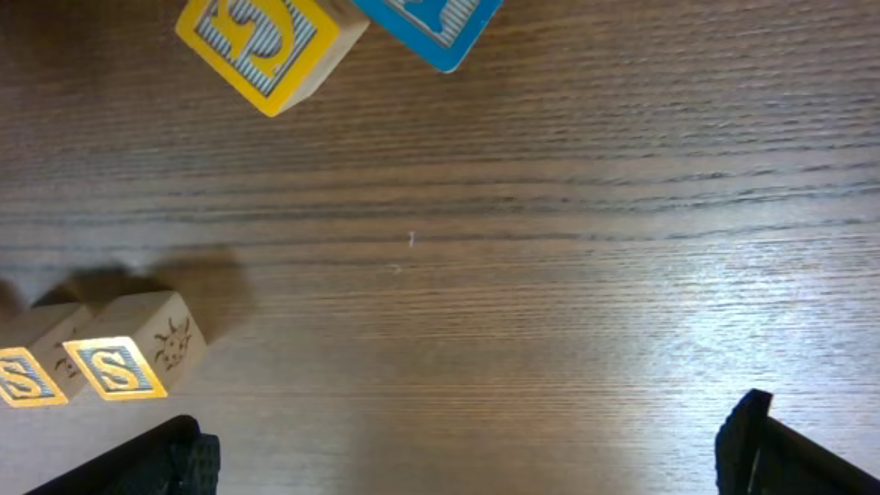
the yellow cube seen at [274, 44] left or right of hand	left
the yellow-faced cube seen at [140, 345] left or right of hand	left
forward reach from the gripper tips to the yellow-faced cube seen at [140, 345] (metres)	0.078
the yellow cube seen at [274, 44] above/below tool axis (wrist cam) (metres)	up: 0.072
forward distance from the jaw tips along the gripper's axis to the yellow cube seen at [274, 44] (metres)	0.058
